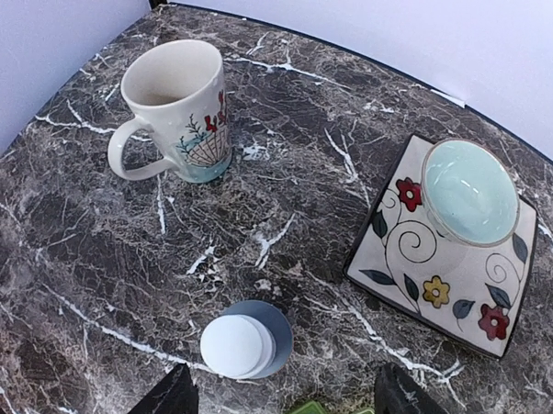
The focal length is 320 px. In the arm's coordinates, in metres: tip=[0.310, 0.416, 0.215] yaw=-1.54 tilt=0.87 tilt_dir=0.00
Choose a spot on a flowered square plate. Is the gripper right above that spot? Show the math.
Flowered square plate: at (404, 249)
Spot straight below the gripper: (283, 368)
Offset right in the image: about 0.128 m
Offset up in the image: about 0.109 m
Image right, in the arm's axes = (cos(yaw), sin(yaw)) = (cos(-1.54), sin(-1.54)) = (0.031, -1.000)
Image up, in the arm's axes = (-sin(yaw), cos(yaw)) = (1.000, 0.031)
Move = offset right * image right + offset up * image up = 0.128 * (0.031, -1.000) + 0.109 * (1.000, 0.031) = (0.113, -0.125) m
New position = tip + move = (0.310, 0.416) + (0.113, -0.125) = (0.423, 0.291) m
Distance to move = sqrt(0.113^2 + (-0.125)^2) = 0.169 m
Lined up (within 0.02 m)? 0.169 >= 0.02, so no
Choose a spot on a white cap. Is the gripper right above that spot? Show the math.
White cap: at (234, 344)
Spot straight below the gripper: (283, 368)
Offset right in the image: about -0.023 m
Offset up in the image: about 0.013 m
Image right, in the arm's axes = (cos(yaw), sin(yaw)) = (cos(-1.54), sin(-1.54)) = (0.031, -1.000)
Image up, in the arm's axes = (-sin(yaw), cos(yaw)) = (1.000, 0.031)
Move = offset right * image right + offset up * image up = -0.023 * (0.031, -1.000) + 0.013 * (1.000, 0.031) = (0.012, 0.023) m
New position = tip + move = (0.310, 0.416) + (0.012, 0.023) = (0.322, 0.439) m
Distance to move = sqrt(0.012^2 + 0.023^2) = 0.026 m
Lined up (within 0.02 m)? 0.026 >= 0.02, so no
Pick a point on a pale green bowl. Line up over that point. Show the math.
Pale green bowl: at (468, 193)
Spot straight below the gripper: (283, 368)
Offset right in the image: about 0.206 m
Offset up in the image: about 0.161 m
Image right, in the arm's axes = (cos(yaw), sin(yaw)) = (cos(-1.54), sin(-1.54)) = (0.031, -1.000)
Image up, in the arm's axes = (-sin(yaw), cos(yaw)) = (1.000, 0.031)
Move = offset right * image right + offset up * image up = 0.206 * (0.031, -1.000) + 0.161 * (1.000, 0.031) = (0.167, -0.201) m
New position = tip + move = (0.310, 0.416) + (0.167, -0.201) = (0.477, 0.215) m
Distance to move = sqrt(0.167^2 + (-0.201)^2) = 0.261 m
Lined up to begin with (within 0.02 m)? 0.261 >= 0.02, so no
